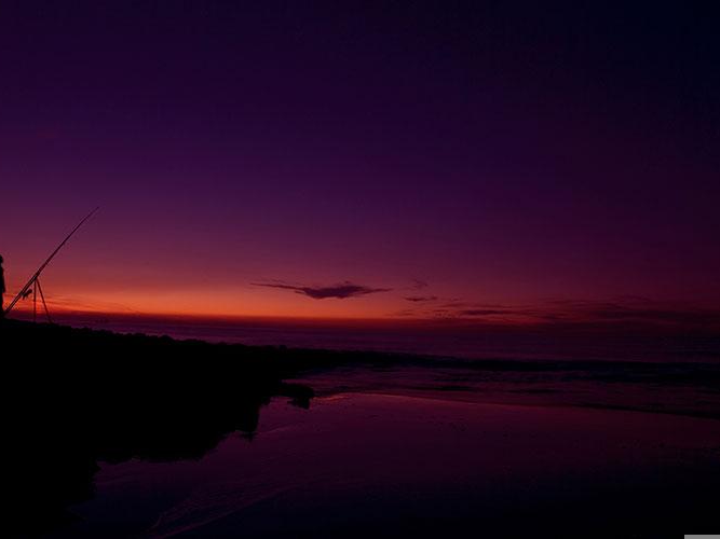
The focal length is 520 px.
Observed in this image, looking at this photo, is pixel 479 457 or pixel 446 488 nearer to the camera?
pixel 446 488

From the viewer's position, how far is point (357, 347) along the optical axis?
5392 cm

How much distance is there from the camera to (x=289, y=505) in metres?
5.91

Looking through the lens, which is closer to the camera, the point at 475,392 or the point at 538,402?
the point at 538,402

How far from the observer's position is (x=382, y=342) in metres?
65.9

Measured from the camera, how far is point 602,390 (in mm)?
19215

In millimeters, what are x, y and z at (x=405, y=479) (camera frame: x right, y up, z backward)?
(623, -2878, -7050)

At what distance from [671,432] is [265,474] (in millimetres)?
8794

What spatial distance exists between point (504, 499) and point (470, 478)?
913 millimetres

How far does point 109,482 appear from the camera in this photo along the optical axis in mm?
6177

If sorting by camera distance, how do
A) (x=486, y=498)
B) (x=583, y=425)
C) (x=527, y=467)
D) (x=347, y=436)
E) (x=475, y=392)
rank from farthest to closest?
(x=475, y=392), (x=583, y=425), (x=347, y=436), (x=527, y=467), (x=486, y=498)

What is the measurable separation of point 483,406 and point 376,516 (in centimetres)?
958

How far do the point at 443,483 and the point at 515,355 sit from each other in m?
36.5

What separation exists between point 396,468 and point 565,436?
4.48m

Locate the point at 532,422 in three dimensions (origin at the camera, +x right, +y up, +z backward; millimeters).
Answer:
(4033, -3575, -11956)

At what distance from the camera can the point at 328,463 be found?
782 cm

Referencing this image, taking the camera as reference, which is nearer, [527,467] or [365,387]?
[527,467]

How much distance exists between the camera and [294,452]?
8408 mm

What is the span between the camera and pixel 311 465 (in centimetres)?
767

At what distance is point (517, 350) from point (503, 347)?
6481mm

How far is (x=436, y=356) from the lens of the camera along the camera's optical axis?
39.7 metres

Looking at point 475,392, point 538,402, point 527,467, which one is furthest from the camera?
point 475,392

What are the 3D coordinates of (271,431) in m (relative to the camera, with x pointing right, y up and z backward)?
(-1.68, -3.11, -9.89)
